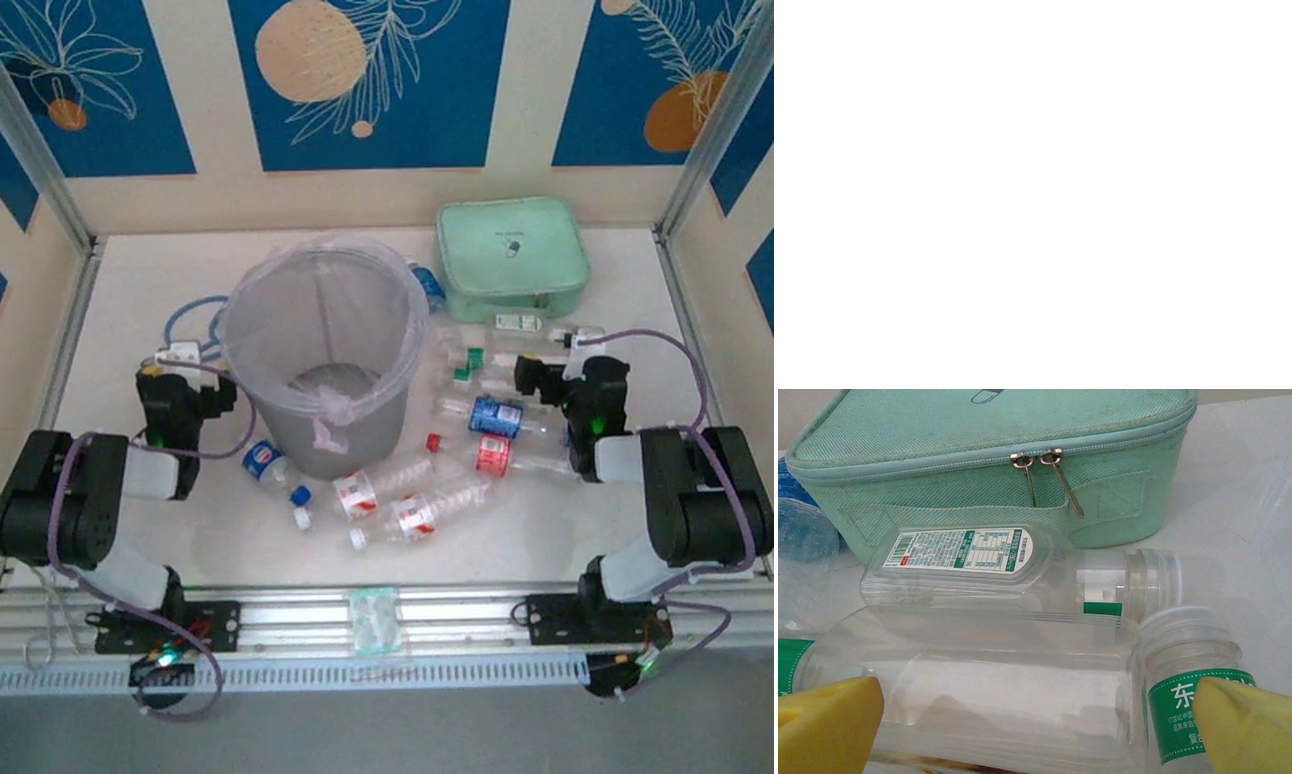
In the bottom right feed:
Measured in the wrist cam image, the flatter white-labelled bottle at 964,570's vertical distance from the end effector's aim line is 0.9 centimetres up.
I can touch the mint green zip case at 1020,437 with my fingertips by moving 1.0 centimetres to the left, 6.5 centimetres up and 11.9 centimetres forward.
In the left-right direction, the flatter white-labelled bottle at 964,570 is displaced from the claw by 3.6 centimetres to the left.
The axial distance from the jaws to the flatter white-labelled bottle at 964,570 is 7.0 centimetres.
